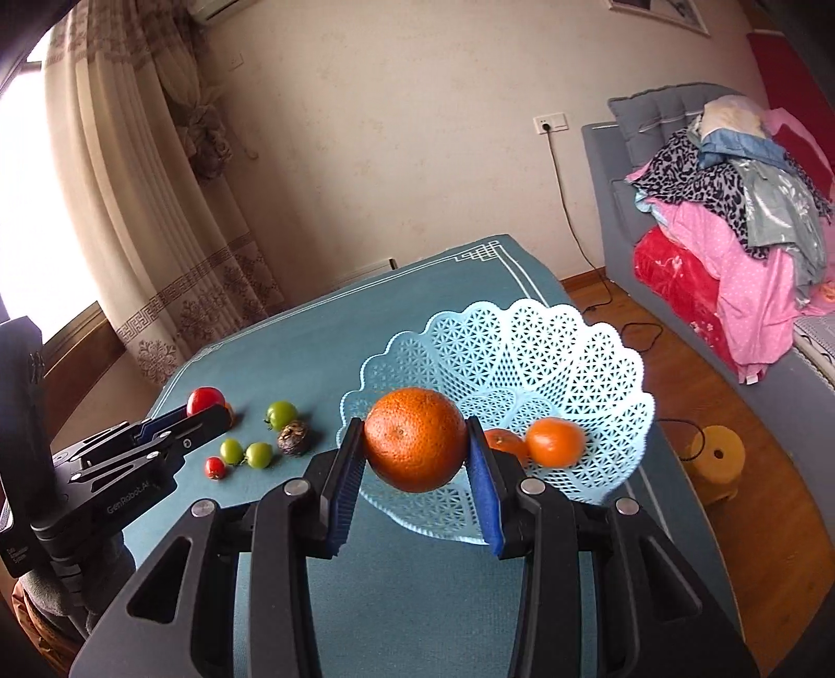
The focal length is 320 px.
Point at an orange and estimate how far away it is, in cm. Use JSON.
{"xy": [416, 432], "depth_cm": 10.1}
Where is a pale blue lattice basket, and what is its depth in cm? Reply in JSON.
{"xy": [517, 365], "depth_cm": 27.7}
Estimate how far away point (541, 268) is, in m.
0.41
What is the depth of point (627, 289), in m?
1.39
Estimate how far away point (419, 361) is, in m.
0.29
